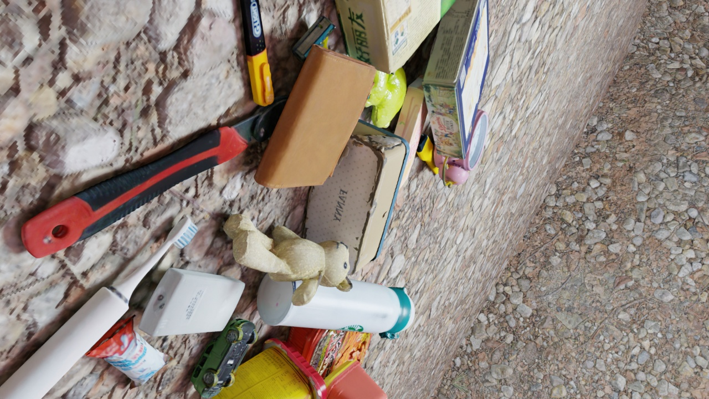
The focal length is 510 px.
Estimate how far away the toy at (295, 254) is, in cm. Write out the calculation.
Edge pixels: (224, 231), (350, 267)
True size across the view ≈ 13.3 cm
Size in pixels = √((350 - 224)² + (267 - 231)²) = 131 px
Distance = focal length × true size / size in pixels = 510 × 13.3 / 131 = 51.8 cm
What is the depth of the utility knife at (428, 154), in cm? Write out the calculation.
Edge pixels: (425, 134), (433, 173)
True size across the view ≈ 6.7 cm
Size in pixels = √((433 - 425)² + (173 - 134)²) = 40 px
Distance = focal length × true size / size in pixels = 510 × 6.7 / 40 = 85.4 cm
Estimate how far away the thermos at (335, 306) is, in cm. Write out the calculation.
Edge pixels: (257, 297), (415, 313)
True size across the view ≈ 19.9 cm
Size in pixels = √((415 - 257)² + (313 - 297)²) = 159 px
Distance = focal length × true size / size in pixels = 510 × 19.9 / 159 = 63.8 cm
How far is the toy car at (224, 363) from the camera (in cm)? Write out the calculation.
Edge pixels: (245, 319), (203, 397)
True size across the view ≈ 9.7 cm
Size in pixels = √((245 - 203)² + (397 - 319)²) = 89 px
Distance = focal length × true size / size in pixels = 510 × 9.7 / 89 = 55.6 cm
